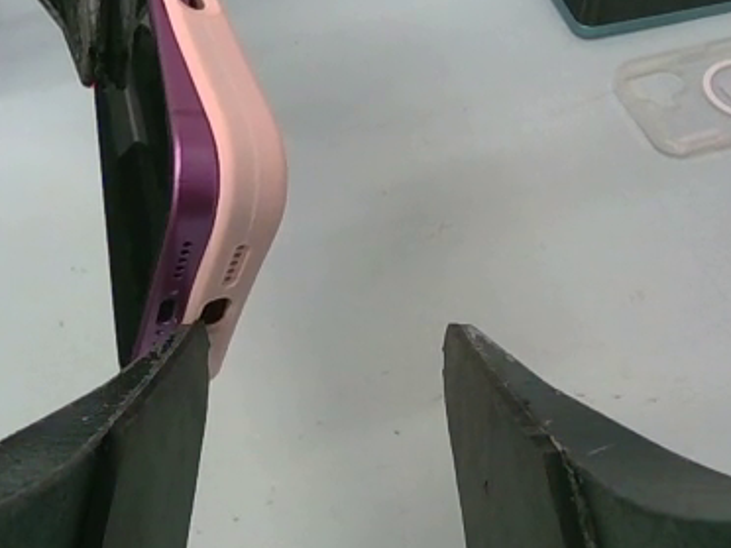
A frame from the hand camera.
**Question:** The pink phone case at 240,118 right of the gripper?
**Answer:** no

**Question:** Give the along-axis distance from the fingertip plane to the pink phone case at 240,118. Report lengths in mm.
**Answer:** 15 mm along the approach axis.

